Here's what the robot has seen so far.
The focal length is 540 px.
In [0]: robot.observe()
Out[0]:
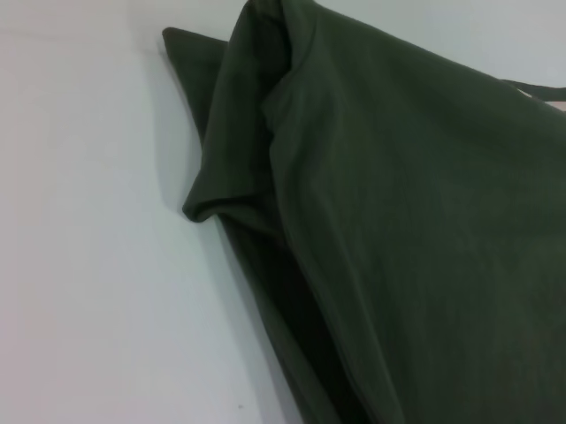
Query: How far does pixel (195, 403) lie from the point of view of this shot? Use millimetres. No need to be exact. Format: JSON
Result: {"answer_mm": 188}
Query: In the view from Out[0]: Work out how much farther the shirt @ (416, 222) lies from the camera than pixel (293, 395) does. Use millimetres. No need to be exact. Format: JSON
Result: {"answer_mm": 42}
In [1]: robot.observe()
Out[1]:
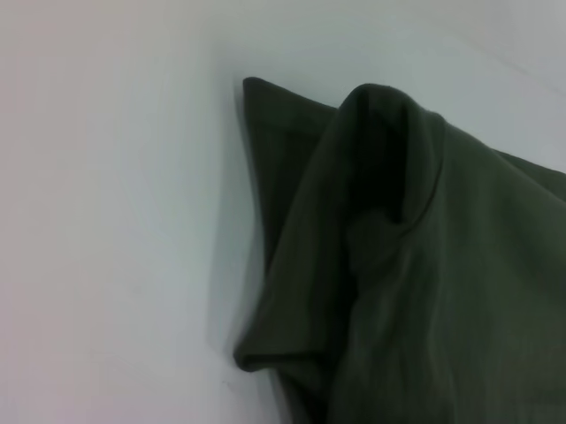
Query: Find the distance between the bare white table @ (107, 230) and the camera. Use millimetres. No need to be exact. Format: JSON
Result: {"answer_mm": 174}
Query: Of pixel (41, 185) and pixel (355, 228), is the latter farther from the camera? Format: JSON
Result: {"answer": true}
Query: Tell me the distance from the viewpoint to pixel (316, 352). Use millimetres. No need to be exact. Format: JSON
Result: {"answer_mm": 186}
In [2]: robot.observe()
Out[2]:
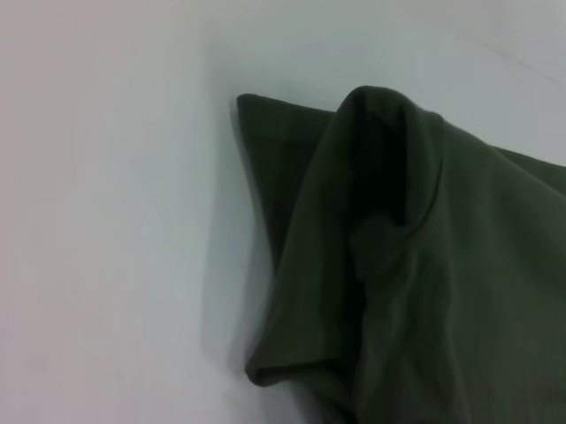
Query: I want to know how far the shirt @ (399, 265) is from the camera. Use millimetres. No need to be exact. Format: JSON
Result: {"answer_mm": 181}
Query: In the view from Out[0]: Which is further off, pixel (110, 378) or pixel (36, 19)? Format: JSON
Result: {"answer": "pixel (36, 19)"}
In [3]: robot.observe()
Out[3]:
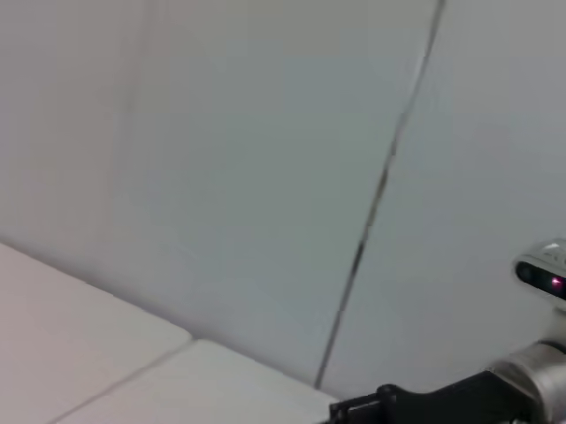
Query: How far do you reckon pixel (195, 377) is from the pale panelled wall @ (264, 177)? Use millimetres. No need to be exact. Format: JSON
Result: {"answer_mm": 264}
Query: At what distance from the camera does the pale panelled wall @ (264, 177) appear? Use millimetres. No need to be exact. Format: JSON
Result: {"answer_mm": 706}
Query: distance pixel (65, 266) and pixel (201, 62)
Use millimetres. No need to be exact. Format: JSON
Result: {"answer_mm": 372}
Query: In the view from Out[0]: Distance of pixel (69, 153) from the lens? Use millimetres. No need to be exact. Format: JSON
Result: {"answer_mm": 227}
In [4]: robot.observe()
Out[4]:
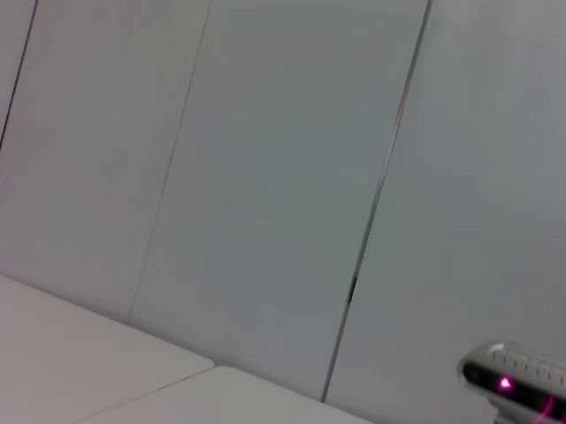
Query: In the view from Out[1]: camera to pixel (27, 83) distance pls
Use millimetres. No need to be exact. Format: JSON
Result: {"answer_mm": 176}
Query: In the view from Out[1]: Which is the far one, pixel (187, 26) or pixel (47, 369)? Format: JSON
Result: {"answer": "pixel (187, 26)"}
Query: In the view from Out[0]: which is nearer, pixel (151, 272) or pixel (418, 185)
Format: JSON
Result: {"answer": "pixel (151, 272)"}
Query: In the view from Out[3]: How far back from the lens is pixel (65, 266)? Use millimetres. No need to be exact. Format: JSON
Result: {"answer_mm": 821}
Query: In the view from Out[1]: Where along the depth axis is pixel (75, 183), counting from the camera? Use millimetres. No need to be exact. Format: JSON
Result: {"answer_mm": 173}
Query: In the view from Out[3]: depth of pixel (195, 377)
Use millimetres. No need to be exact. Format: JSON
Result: {"answer_mm": 641}
